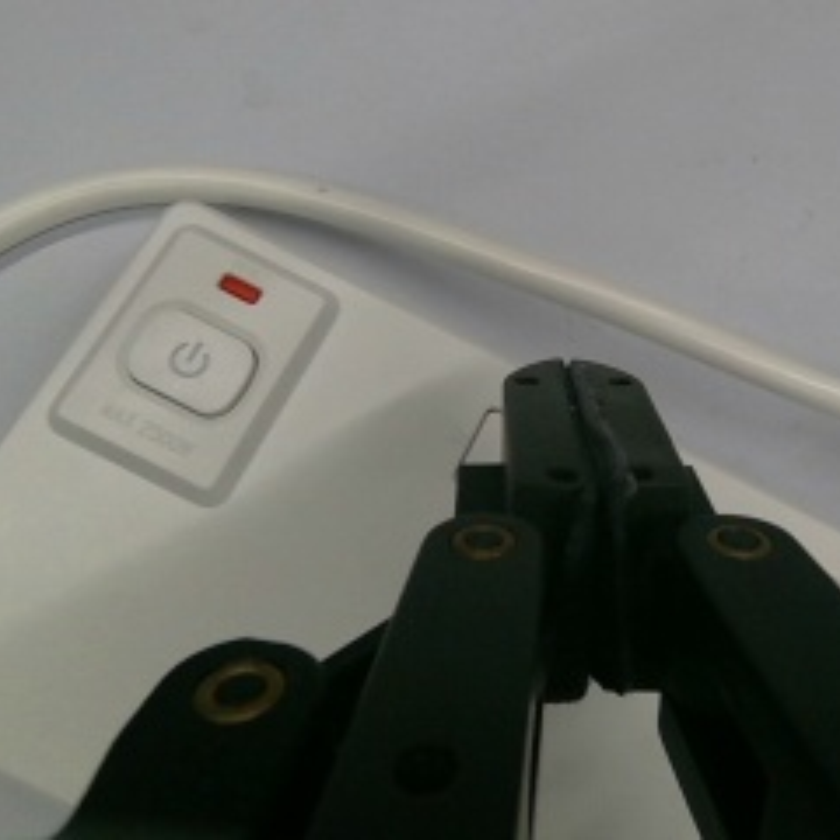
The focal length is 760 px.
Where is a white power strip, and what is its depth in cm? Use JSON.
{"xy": [201, 502], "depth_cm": 11.2}
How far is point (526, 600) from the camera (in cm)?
6.5
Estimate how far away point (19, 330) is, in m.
0.139
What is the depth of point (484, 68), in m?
0.170
